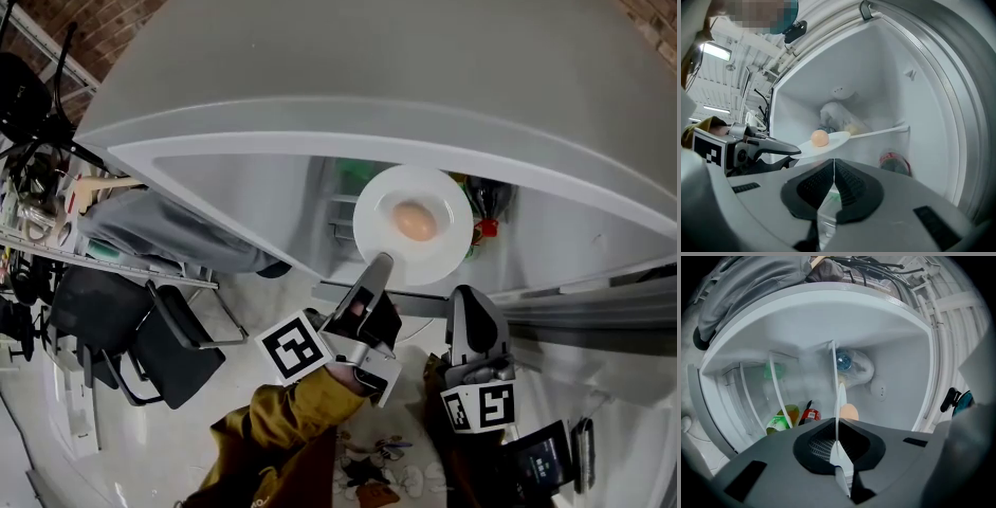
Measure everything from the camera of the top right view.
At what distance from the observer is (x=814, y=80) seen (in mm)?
266

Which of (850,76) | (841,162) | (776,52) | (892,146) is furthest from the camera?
(776,52)

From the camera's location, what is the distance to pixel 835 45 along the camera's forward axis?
15.5 centimetres

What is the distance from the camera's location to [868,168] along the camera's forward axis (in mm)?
82

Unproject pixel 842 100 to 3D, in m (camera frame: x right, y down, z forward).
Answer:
(0.022, -0.134, 0.422)

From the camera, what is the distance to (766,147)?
0.398 ft

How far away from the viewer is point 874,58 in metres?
0.194

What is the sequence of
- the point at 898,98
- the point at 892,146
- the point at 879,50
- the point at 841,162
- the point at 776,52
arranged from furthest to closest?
the point at 776,52 > the point at 892,146 > the point at 898,98 > the point at 879,50 > the point at 841,162

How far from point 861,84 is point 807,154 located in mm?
322

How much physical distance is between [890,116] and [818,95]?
1.321 feet

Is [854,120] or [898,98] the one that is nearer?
[898,98]

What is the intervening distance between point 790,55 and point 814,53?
134.4 centimetres

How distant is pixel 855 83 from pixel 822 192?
0.347 metres

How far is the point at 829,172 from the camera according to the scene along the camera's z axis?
0.097m

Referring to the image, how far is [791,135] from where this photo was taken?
31.8 cm

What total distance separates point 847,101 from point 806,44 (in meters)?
1.128

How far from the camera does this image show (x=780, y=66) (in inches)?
41.97

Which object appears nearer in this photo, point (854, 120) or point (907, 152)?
point (907, 152)

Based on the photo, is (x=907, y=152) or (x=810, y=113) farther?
(x=810, y=113)

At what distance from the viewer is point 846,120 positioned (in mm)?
437

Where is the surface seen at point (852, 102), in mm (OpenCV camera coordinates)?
(81, -133, 462)

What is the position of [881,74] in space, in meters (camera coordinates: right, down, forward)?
(0.164, -0.189, 0.264)

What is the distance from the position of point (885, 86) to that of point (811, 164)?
1.366 feet
